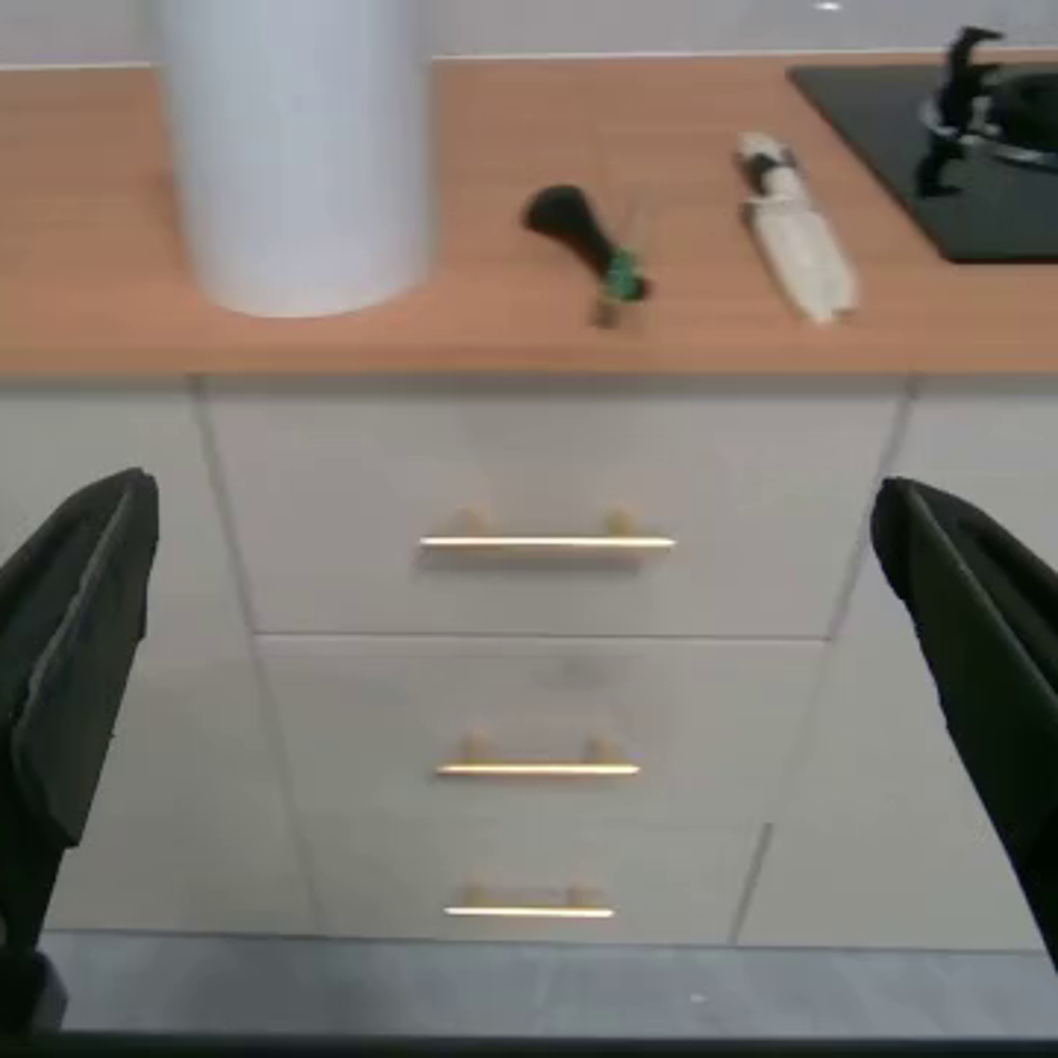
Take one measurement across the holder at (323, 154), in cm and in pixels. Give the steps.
Physical span ≈ 13.9 cm
Endpoints: (176, 161), (434, 150)
Apparent span = √((434 - 176)² + (161 - 150)²) = 258 px
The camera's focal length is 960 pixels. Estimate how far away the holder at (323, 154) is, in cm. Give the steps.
Distance from the camera = focal length · physical span / apparent span = 960 · 13.9 / 258 = 51.7 cm
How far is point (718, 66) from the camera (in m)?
0.864
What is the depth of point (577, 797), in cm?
83.8
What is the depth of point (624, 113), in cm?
77.4
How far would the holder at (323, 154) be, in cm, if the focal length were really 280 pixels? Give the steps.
Distance from the camera = focal length · physical span / apparent span = 280 · 13.9 / 258 = 15.1 cm
